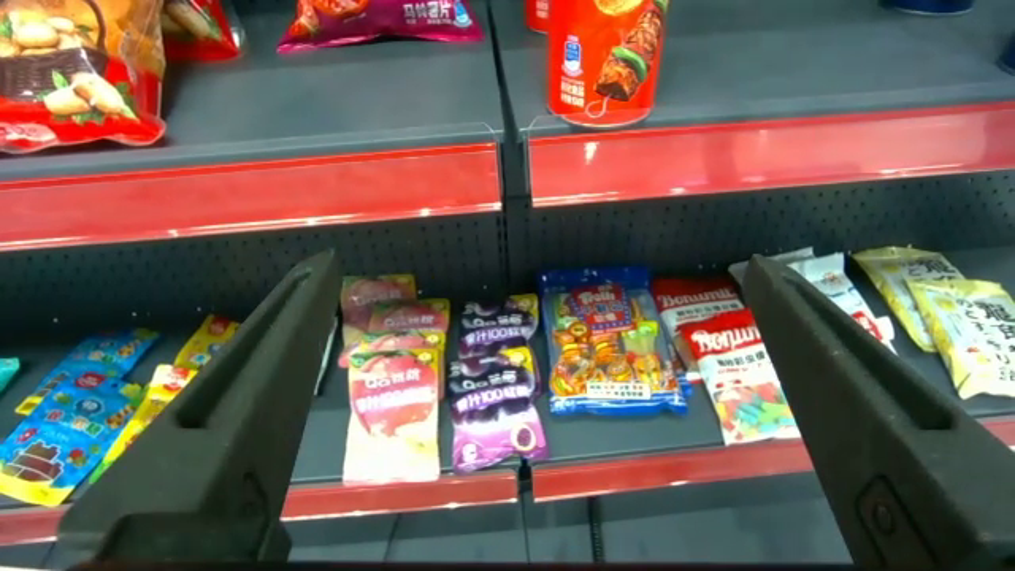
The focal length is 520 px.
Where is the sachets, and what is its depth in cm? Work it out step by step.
Location: (611, 343)
Endpoints: (547, 346), (665, 339)
Size in the image = √((665 − 547)² + (346 − 339)²) = 118 px
Real size ≈ 15.4 cm
Depth = focal length × real size / size in the image = 520 × 15.4 / 118 = 67.9 cm
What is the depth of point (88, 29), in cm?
31.4
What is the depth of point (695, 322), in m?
0.682
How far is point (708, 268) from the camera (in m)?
0.804
